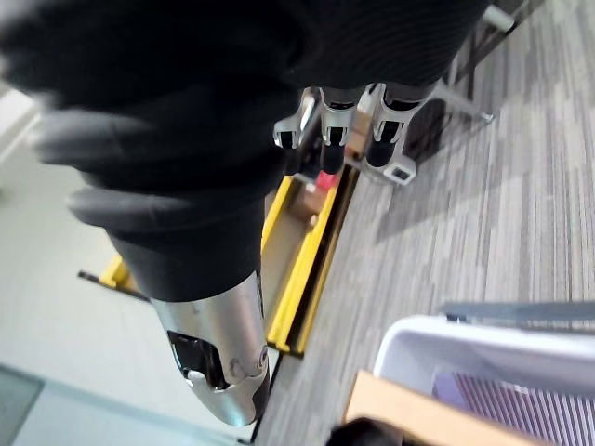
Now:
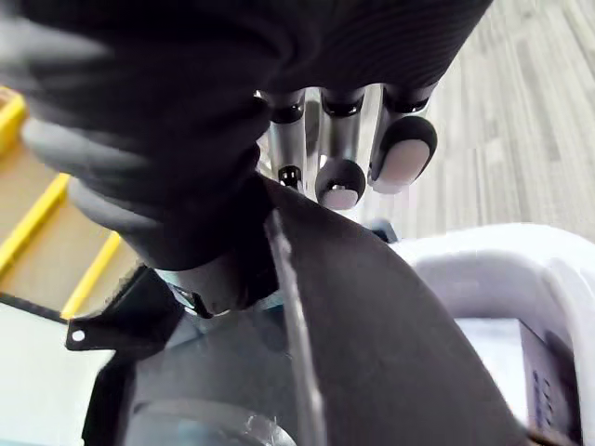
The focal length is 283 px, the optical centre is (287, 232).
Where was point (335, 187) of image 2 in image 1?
moved
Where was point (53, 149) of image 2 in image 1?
on the gripper
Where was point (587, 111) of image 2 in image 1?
out of view
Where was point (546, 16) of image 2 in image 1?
out of view
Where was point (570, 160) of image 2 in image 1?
out of view
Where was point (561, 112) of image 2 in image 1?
out of view
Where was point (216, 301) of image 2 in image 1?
on the gripper
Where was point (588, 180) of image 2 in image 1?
out of view
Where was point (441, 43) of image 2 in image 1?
on the gripper
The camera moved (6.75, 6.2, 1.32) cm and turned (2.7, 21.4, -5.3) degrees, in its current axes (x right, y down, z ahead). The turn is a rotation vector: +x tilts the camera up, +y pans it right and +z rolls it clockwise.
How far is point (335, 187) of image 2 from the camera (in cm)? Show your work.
Match in image 1: it moved, so can't triangulate
Depth by eye ≈ 12.3 cm
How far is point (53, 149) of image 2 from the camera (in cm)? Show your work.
Match in image 1: it moves with the camera, so can't triangulate
Depth by eye ≈ 4.5 cm
